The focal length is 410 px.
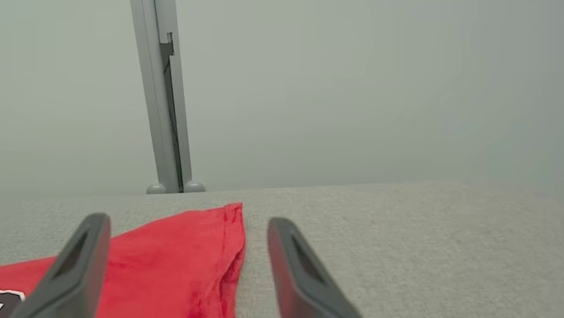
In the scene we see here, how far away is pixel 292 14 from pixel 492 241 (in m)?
0.421

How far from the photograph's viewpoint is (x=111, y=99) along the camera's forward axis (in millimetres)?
643

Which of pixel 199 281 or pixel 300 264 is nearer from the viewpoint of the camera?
pixel 300 264

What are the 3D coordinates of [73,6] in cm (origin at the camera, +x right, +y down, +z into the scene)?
(-31.7, -23.6, 58.7)

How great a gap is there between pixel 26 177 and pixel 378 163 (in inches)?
25.12

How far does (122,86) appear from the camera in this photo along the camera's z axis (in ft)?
2.096

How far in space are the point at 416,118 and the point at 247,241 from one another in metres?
0.462

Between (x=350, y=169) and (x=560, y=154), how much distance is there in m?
0.328

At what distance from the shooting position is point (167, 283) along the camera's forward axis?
0.865ft

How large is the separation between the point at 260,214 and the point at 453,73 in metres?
0.443

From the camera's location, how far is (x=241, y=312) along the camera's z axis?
0.252m

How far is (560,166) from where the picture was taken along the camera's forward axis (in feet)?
2.469

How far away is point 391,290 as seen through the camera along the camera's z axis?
283mm

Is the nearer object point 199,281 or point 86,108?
point 199,281

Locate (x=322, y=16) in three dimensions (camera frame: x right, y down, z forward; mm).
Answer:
(53, -205, 634)

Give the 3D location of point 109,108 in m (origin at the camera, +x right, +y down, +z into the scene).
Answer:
(-0.290, -0.088, 0.649)

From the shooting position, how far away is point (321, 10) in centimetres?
63.1

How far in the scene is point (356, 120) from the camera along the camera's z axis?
698mm

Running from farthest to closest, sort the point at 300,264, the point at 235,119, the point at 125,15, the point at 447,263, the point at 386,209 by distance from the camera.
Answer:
the point at 235,119
the point at 125,15
the point at 386,209
the point at 447,263
the point at 300,264

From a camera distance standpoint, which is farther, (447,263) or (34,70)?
(34,70)

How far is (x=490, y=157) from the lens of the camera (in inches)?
29.11

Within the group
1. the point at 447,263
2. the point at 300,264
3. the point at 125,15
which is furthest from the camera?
the point at 125,15

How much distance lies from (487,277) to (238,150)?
18.33 inches
